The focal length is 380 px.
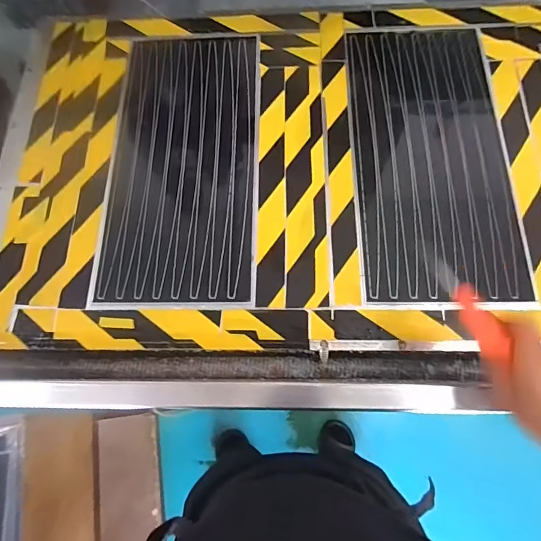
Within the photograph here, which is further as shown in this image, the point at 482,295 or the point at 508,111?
the point at 508,111

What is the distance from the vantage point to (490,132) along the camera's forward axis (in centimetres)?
57.2

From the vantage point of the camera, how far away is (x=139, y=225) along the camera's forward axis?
55.1 centimetres

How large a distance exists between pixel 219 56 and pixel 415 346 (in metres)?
0.56

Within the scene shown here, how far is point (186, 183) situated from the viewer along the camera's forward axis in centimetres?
56.9

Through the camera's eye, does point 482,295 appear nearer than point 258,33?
Yes

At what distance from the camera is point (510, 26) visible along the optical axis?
62.2 cm

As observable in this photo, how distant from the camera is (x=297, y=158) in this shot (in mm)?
576

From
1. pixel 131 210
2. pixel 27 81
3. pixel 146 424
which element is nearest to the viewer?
pixel 131 210

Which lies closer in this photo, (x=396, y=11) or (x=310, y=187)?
(x=310, y=187)

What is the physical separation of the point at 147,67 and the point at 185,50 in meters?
0.07

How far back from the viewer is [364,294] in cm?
50.8

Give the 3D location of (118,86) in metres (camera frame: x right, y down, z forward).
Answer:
(-0.259, -0.313, 0.641)

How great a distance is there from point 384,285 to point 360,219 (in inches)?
3.97

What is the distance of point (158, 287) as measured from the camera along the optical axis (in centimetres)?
52.7

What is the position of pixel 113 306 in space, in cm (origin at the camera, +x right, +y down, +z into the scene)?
(-21.4, 4.9, 52.0)

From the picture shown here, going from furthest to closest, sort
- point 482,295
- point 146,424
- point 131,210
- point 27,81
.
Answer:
point 146,424 → point 27,81 → point 131,210 → point 482,295

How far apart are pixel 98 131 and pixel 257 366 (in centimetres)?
45.0

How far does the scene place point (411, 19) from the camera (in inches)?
25.44

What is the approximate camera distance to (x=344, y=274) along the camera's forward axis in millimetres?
518

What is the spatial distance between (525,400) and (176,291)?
40.9cm

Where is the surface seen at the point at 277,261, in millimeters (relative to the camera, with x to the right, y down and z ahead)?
(10, -13, 528)

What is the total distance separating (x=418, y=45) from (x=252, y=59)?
281mm
